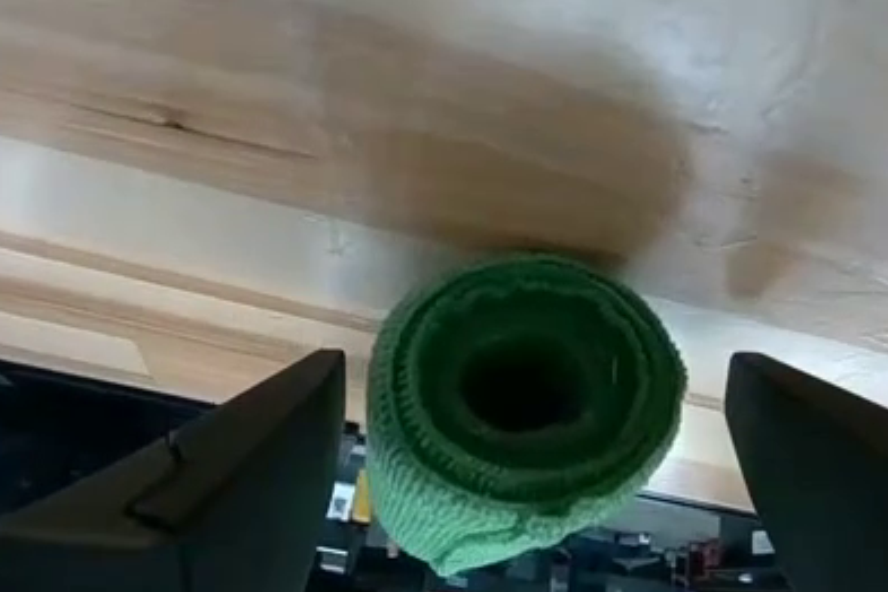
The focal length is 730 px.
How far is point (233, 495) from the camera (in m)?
0.067
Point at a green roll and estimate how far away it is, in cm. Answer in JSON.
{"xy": [525, 376], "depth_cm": 9.3}
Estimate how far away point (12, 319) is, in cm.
17.0
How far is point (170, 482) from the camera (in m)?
0.065
